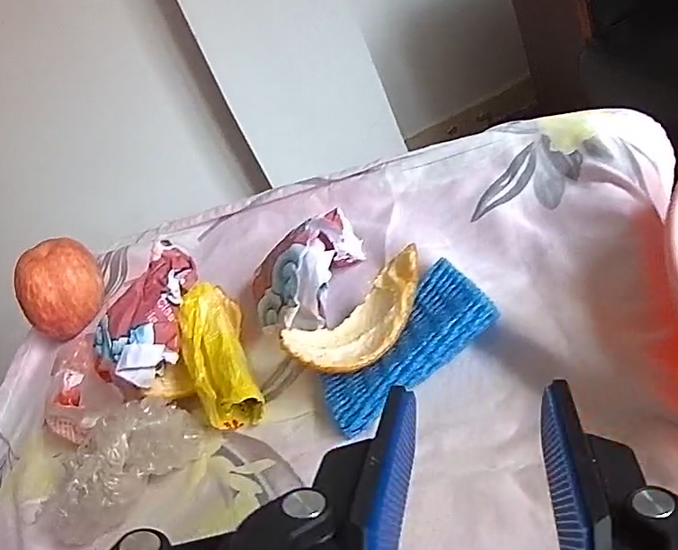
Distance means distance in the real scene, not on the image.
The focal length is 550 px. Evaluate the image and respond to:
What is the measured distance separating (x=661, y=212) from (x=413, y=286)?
0.472 ft

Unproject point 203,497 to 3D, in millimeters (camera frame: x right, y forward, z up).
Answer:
(-73, 258, -109)

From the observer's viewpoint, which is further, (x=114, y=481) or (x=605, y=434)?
(x=114, y=481)

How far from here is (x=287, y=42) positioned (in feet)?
3.064

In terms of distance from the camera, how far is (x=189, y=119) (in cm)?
106.4

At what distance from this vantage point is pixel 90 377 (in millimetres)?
335

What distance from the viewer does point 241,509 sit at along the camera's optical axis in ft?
0.790

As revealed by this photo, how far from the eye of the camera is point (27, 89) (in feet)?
3.055

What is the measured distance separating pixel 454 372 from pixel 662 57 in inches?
25.99

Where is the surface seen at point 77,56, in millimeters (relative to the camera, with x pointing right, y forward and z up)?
(-531, 931, 403)

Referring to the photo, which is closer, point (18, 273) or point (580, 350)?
point (580, 350)

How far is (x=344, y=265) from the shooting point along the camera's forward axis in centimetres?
33.5

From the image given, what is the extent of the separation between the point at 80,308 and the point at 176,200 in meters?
0.752

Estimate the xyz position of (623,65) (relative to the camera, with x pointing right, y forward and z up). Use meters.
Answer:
(0.403, 0.689, 0.312)

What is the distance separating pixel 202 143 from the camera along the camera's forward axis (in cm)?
109.6

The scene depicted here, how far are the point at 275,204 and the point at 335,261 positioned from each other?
10.9cm

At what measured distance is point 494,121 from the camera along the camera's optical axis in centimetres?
135.7

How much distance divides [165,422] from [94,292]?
0.715 ft

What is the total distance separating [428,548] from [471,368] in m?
0.087

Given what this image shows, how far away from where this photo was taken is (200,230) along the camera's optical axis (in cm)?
45.0

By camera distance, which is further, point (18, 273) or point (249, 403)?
point (18, 273)

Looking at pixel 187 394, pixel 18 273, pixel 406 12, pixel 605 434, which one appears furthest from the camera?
pixel 406 12

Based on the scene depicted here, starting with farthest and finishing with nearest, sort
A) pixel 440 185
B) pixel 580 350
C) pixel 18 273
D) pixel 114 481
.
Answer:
pixel 18 273, pixel 440 185, pixel 114 481, pixel 580 350
